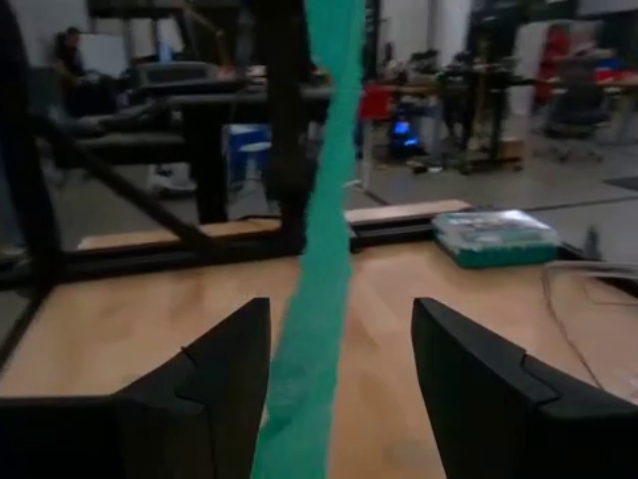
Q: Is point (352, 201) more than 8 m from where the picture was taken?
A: No
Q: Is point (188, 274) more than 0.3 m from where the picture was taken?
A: Yes
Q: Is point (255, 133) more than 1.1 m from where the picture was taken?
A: Yes
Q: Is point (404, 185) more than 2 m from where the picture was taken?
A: Yes
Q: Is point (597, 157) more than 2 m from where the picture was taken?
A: Yes
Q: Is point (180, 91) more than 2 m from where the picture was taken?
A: No
